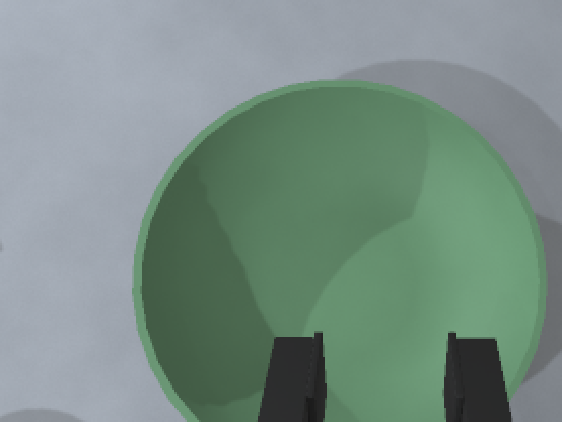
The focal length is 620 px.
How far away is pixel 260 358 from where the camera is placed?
24.3 centimetres

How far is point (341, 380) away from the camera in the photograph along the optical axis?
0.791ft

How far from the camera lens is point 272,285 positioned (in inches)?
9.95

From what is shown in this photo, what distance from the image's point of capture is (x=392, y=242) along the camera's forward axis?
255 mm

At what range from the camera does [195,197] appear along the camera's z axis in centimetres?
24.6

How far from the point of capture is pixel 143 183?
271mm
